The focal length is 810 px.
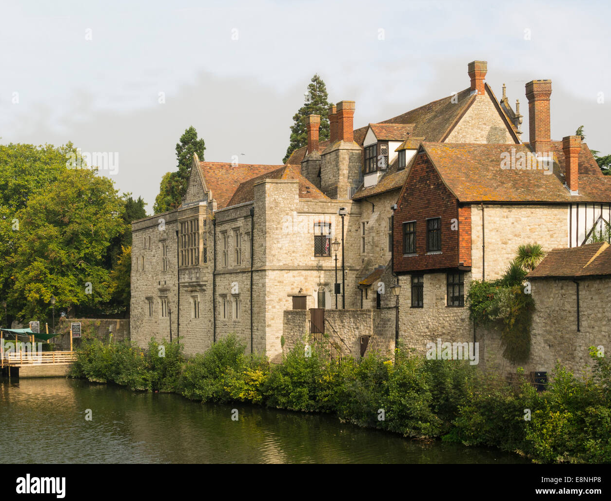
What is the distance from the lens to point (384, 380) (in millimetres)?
29552

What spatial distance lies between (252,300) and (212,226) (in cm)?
621

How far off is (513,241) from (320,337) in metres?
9.94

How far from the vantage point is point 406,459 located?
81.8ft

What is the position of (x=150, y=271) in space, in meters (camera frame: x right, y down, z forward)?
(-9.83, 1.36, 51.54)

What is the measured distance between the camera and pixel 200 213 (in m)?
44.0

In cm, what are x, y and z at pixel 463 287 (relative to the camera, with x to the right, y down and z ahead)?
(585, 137, 2987)

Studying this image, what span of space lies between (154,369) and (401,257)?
18256 millimetres

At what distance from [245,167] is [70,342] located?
18878 mm

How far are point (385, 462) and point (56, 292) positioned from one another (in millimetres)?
39889

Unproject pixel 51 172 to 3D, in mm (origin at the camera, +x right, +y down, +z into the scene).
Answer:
(-20985, -6417, 67062)

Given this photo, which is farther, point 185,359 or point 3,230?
point 3,230

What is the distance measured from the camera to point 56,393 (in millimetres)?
44799

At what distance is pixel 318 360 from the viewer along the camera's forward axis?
3370 centimetres

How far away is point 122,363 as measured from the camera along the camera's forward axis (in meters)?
47.4

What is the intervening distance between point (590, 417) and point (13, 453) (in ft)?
62.5

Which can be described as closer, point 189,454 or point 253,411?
point 189,454

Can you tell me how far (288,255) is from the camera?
38098 millimetres

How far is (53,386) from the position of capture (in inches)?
1914

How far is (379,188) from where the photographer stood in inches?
1484
